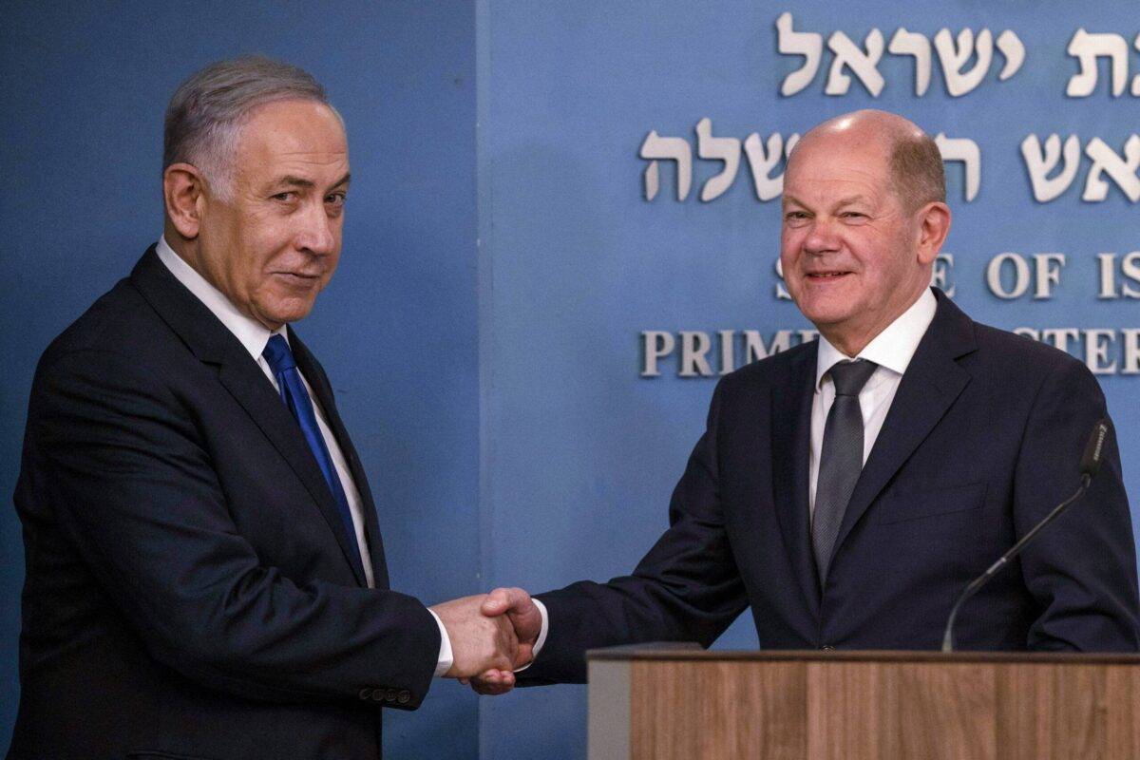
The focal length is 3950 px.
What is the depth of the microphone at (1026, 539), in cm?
358.5
